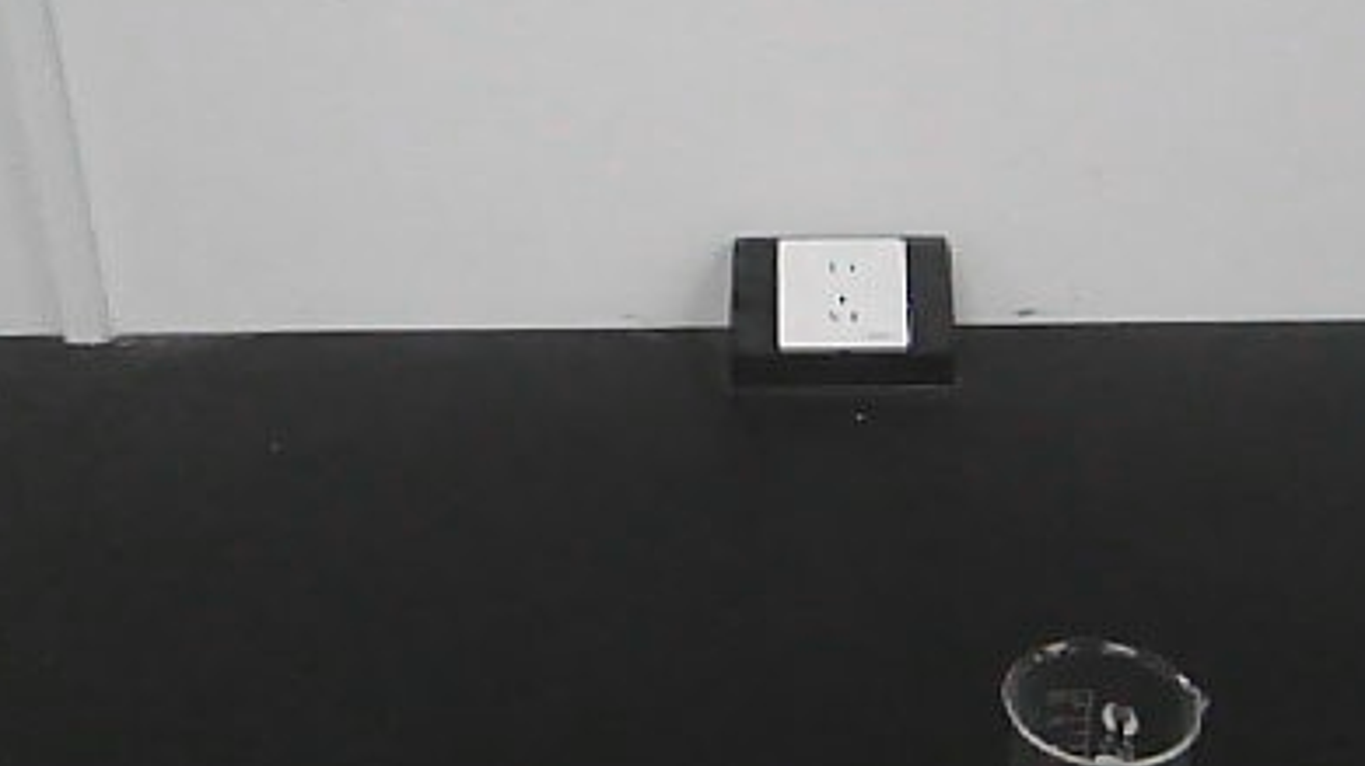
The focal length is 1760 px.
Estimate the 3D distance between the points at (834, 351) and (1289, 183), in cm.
32.5
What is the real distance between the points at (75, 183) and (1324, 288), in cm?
83.3
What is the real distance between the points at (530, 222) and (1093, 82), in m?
0.379
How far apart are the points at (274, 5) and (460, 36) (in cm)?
11.7
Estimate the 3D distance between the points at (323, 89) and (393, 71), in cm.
4.7
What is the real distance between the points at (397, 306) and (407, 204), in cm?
7.2
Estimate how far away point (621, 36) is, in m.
1.106
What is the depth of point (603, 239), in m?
1.165
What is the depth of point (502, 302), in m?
1.179
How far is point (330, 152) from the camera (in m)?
1.132
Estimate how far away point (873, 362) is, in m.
1.108
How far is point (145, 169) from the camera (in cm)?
114.5
